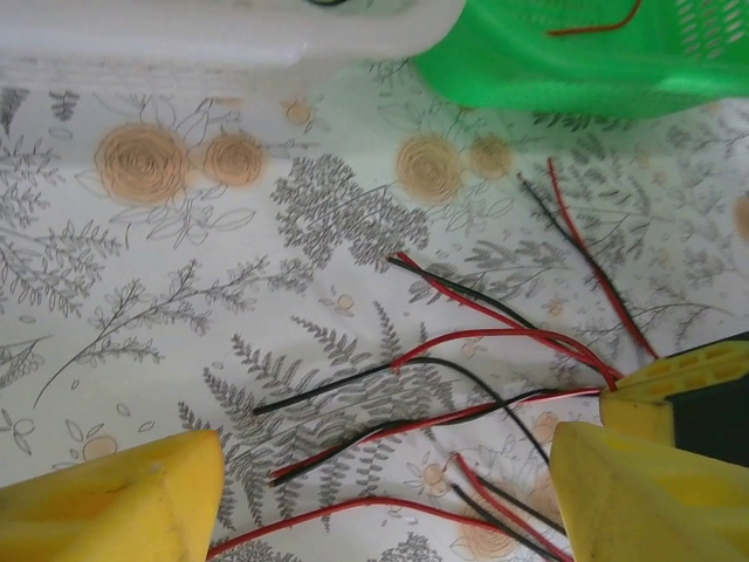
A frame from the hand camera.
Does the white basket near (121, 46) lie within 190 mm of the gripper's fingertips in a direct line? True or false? True.
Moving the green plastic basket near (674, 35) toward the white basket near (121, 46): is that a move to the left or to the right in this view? Left.
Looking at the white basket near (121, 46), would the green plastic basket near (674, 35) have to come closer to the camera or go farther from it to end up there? Closer.
